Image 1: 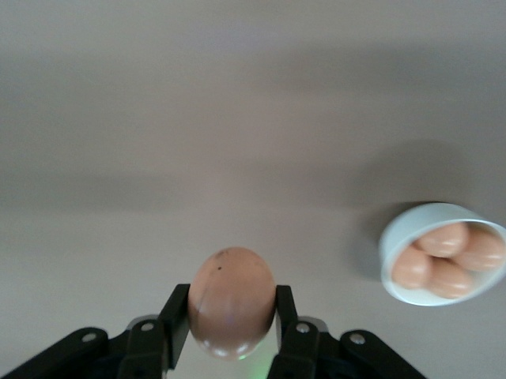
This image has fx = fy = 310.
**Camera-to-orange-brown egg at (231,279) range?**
14 centimeters

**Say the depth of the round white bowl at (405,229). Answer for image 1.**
30 centimeters

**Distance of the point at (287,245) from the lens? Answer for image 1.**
35 centimeters

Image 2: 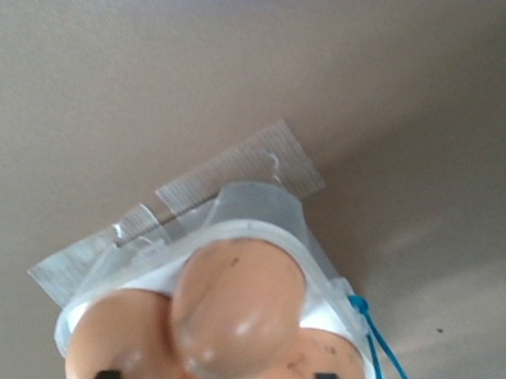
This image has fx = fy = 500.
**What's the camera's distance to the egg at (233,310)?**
14 centimeters

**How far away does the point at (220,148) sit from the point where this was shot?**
18 centimeters

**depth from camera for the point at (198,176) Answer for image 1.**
30 centimeters

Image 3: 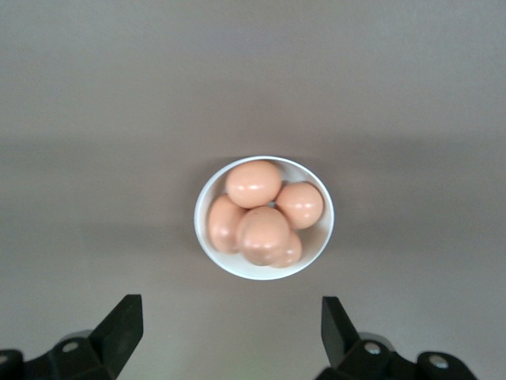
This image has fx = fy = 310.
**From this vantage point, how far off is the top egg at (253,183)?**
25 centimeters

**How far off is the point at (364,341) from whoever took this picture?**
11 centimeters

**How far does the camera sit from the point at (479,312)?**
36 centimeters

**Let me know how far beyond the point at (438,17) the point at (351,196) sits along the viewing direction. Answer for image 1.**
8 centimeters

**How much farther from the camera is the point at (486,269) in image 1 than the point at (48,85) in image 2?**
12 centimeters

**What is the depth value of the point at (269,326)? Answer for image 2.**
15 centimeters

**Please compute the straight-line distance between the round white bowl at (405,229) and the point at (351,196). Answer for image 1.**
6 centimeters

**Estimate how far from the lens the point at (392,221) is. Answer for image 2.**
19 centimeters

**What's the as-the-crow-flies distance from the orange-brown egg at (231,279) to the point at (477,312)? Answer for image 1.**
42 centimeters

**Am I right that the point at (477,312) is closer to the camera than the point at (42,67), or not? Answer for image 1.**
no

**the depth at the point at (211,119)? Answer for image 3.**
28 centimeters

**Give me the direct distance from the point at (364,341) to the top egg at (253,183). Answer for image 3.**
15 centimeters

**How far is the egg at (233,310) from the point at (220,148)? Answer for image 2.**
6 centimeters

